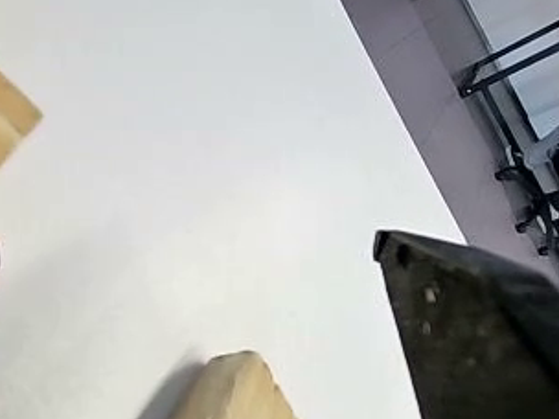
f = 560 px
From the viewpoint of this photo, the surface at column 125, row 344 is 121 millimetres away.
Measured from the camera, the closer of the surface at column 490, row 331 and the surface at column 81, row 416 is the surface at column 490, row 331.
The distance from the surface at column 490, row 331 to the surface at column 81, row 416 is 78 millimetres.
